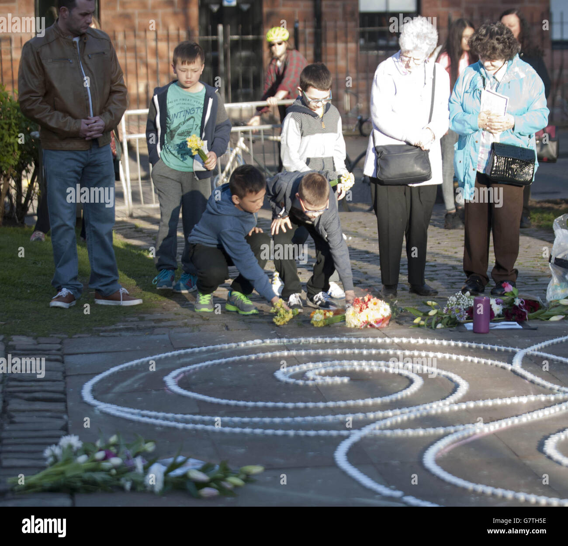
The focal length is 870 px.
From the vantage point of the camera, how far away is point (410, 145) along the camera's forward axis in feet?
21.8

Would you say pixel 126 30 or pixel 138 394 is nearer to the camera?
pixel 138 394

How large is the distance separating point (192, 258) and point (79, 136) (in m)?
1.22

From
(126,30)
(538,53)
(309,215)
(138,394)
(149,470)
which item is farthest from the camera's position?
(126,30)

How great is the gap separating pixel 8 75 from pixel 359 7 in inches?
303

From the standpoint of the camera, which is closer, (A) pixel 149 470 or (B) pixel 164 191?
(A) pixel 149 470

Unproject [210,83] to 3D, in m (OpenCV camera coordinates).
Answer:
(-1.61, -4.17, 19.22)

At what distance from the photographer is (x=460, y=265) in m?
8.10

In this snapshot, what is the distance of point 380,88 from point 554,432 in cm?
338

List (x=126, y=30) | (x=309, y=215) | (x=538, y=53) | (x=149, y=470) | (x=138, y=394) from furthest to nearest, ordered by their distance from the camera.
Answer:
(x=126, y=30)
(x=538, y=53)
(x=309, y=215)
(x=138, y=394)
(x=149, y=470)

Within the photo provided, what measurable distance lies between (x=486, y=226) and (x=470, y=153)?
23.7 inches

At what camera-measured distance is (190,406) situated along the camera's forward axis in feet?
14.8

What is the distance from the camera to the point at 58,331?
598 cm

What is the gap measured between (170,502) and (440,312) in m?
3.26

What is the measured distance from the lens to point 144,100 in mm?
18469

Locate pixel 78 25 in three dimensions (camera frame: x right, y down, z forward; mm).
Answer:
(-1463, -1765, 6219)

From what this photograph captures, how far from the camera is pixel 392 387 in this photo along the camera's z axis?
4.86 m

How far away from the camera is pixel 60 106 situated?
20.8 ft

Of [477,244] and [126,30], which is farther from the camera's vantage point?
[126,30]

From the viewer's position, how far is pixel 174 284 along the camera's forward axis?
283 inches

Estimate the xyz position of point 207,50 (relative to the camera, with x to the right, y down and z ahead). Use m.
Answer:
(-1.66, -4.81, 18.88)

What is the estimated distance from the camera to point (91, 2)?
6184 mm

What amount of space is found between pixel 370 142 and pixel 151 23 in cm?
1244
